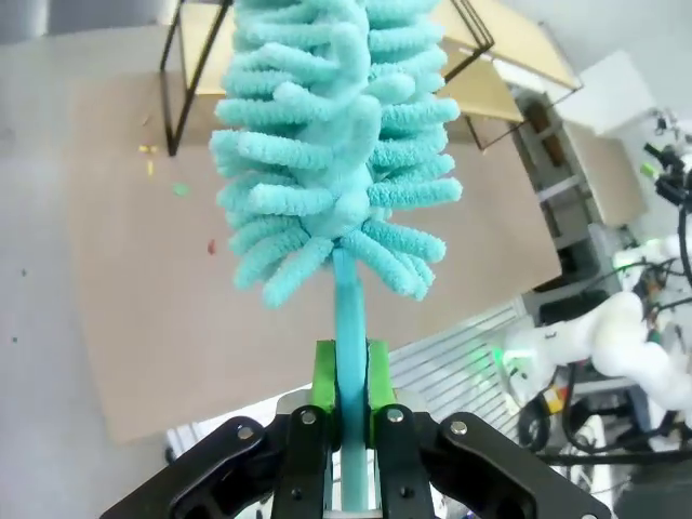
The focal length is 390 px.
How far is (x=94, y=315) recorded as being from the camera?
468 mm

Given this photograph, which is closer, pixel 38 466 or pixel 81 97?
pixel 81 97

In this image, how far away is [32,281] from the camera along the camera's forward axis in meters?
1.01

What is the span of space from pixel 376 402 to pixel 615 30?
11.820ft

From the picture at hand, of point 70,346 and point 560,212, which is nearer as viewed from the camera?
point 70,346

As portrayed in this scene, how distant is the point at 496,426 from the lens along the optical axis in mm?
967

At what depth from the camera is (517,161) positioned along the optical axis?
111.9 centimetres

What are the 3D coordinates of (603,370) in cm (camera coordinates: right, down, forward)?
(59.5, 24.2, 75.0)

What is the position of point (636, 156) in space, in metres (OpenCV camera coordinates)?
(2.370, -0.896, 2.505)

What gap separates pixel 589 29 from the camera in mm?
2246

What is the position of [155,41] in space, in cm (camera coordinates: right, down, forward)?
(-79.9, -93.5, 131.3)

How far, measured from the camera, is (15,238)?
989 millimetres

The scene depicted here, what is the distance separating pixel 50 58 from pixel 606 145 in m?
2.96

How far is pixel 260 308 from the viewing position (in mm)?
599

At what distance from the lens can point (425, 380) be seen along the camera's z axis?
0.89 m

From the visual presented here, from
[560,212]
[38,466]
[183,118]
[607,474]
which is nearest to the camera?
[183,118]

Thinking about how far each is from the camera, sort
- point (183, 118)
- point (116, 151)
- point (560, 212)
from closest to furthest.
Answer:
point (183, 118) < point (116, 151) < point (560, 212)

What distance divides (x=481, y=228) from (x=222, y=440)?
3.013 feet

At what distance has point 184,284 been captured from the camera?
54.8cm

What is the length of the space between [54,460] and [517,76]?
2391 millimetres

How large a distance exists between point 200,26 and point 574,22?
9.762ft

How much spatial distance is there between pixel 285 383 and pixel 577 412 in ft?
8.42

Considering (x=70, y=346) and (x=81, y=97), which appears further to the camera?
(x=70, y=346)
